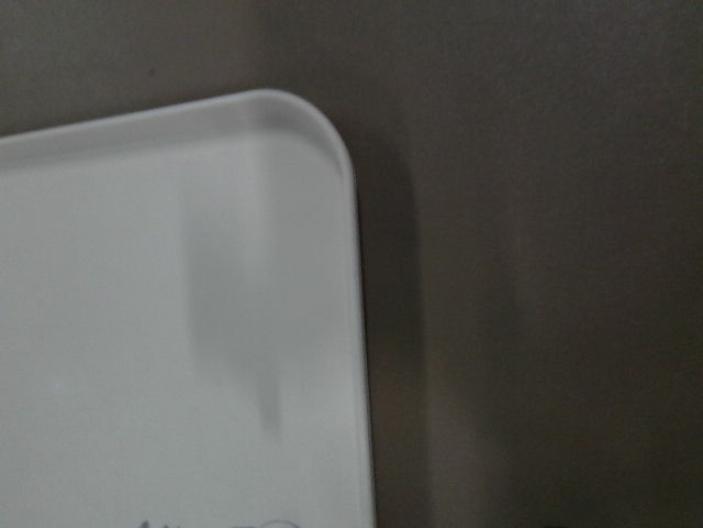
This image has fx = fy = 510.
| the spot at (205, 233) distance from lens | 20.5 cm |
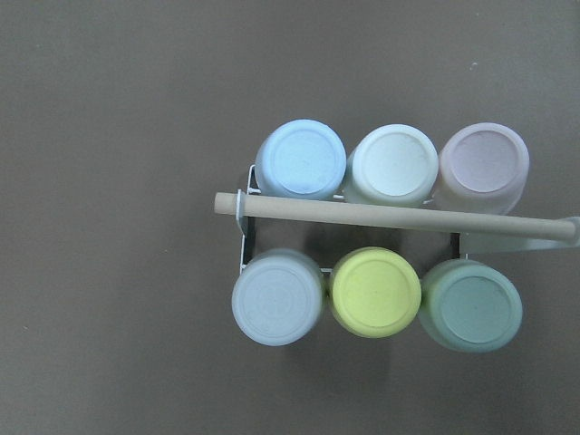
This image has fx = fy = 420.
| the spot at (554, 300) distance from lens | 44.3 cm |
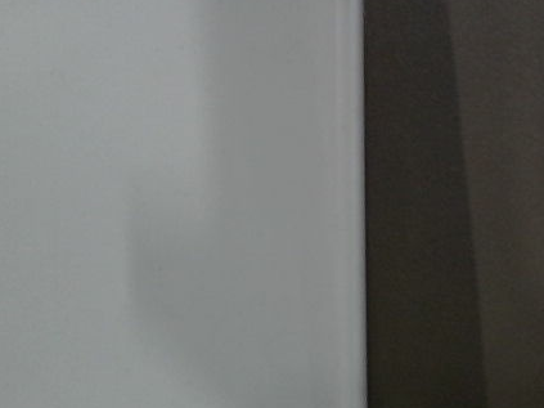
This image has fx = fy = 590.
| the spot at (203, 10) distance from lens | 18.2 cm |
